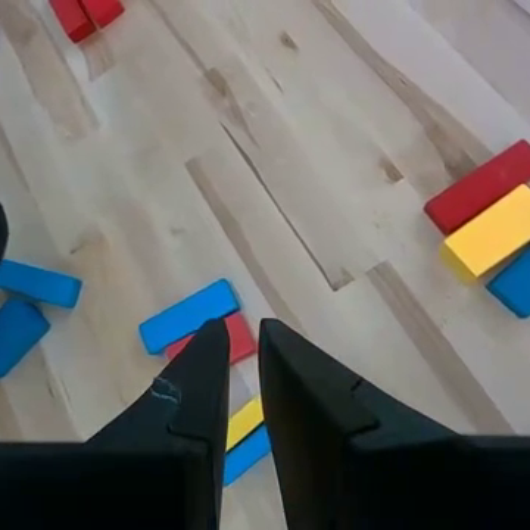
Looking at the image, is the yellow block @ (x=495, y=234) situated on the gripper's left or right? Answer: Right
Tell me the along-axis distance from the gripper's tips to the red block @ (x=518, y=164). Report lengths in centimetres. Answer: Roughly 22.0 cm
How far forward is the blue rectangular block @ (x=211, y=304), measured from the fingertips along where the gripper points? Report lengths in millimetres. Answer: Roughly 218 mm
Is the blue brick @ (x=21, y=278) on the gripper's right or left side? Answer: Left
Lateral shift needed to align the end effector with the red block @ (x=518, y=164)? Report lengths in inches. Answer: 7.7 in to the right
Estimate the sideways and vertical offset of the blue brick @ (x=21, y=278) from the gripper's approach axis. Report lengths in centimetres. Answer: 16.6 cm to the left, then 9.8 cm down
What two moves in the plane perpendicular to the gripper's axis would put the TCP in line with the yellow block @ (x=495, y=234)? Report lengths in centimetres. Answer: 16.6 cm to the right, then 3.2 cm down
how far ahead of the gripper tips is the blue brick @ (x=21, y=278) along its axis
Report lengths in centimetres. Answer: Roughly 27.1 cm
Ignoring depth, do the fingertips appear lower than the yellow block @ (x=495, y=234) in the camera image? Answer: Yes
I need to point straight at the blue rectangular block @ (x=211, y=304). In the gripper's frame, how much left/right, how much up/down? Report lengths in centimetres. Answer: 0.8 cm to the left, then 9.5 cm down
